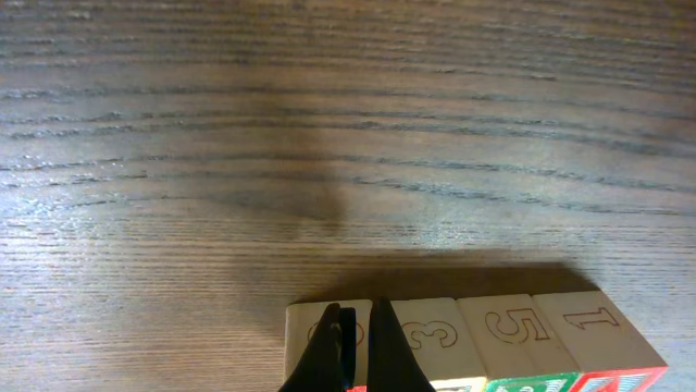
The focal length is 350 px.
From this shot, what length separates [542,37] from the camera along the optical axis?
80 mm

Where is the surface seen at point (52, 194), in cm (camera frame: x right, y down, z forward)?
(-7.5, -0.1, 8.9)

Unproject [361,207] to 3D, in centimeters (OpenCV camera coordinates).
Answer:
(0.4, 0.3, 10.1)

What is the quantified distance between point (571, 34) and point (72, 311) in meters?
0.16

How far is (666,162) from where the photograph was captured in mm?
104

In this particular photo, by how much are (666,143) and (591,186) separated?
0.87 inches

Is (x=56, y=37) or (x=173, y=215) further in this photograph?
(x=173, y=215)

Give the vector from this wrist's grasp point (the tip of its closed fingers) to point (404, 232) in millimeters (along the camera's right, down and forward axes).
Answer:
(18, -23, 13)

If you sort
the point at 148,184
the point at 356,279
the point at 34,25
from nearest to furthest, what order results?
the point at 34,25 → the point at 148,184 → the point at 356,279

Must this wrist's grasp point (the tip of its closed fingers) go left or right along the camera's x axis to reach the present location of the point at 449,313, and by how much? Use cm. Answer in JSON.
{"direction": "right", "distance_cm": 3.6}

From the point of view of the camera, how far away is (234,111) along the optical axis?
3.23 inches

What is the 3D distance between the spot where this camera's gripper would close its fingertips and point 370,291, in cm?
2.8

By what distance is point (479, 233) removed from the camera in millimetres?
112

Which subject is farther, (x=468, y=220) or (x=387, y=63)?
(x=468, y=220)

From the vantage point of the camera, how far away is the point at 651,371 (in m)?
0.11

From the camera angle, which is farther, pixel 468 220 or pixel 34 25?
pixel 468 220

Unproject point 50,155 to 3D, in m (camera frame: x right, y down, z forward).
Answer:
(-0.071, -0.010, 0.083)

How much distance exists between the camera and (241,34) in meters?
0.07

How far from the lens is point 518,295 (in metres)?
0.13

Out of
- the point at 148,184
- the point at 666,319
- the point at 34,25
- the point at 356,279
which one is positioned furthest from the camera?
the point at 666,319

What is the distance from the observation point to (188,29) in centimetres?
7.2

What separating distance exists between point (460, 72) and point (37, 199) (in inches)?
4.34

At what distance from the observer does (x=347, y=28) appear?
75 millimetres

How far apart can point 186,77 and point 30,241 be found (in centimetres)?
6.7

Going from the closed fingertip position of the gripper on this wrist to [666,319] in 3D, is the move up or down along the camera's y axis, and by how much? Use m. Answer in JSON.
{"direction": "down", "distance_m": 0.020}

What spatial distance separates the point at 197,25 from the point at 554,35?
0.08 metres
